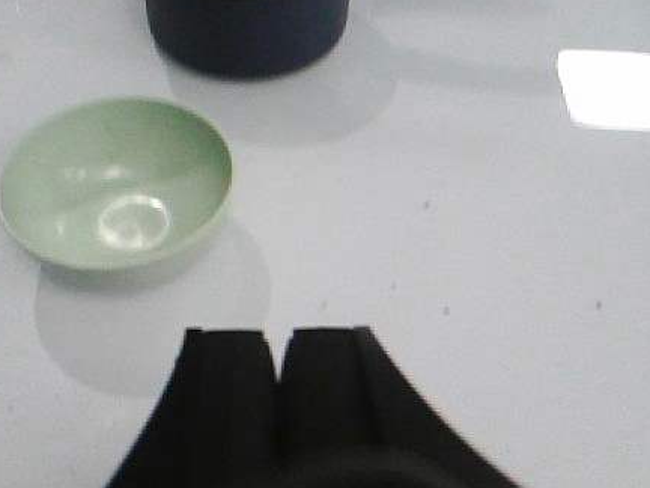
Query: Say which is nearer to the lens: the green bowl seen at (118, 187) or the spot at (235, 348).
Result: the spot at (235, 348)
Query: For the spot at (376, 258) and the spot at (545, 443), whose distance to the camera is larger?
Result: the spot at (376, 258)
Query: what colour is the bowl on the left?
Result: pale green
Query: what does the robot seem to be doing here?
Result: it looks like the empty gripper is hovering over a table, maybe about to pick up or move the bowl.
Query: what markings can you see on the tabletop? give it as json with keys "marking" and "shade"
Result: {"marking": "small scattered specks", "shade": "dark"}
